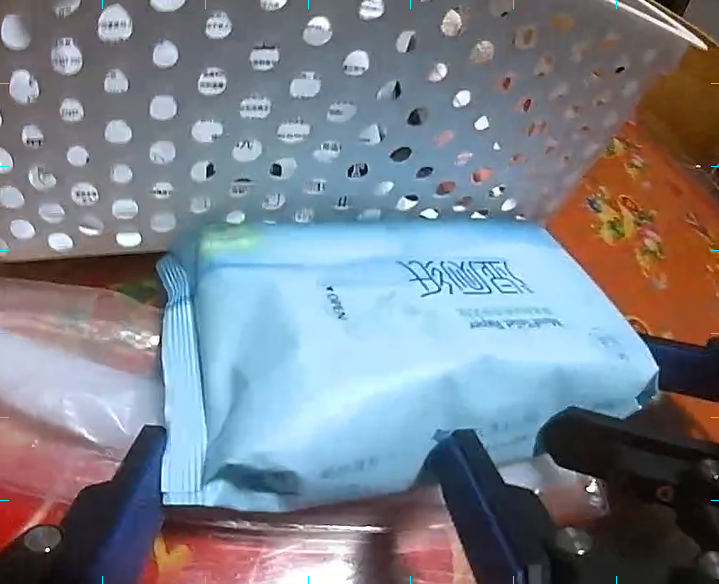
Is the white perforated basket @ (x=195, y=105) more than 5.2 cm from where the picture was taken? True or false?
True

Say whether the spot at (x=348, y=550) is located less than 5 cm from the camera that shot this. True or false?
False

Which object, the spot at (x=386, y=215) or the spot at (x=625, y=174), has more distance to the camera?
The spot at (x=625, y=174)

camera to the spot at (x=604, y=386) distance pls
14.1 cm

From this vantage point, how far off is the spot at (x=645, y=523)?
15.8 cm

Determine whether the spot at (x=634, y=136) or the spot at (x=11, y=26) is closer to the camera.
The spot at (x=11, y=26)

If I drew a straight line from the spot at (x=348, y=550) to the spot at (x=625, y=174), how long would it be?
32.5 cm

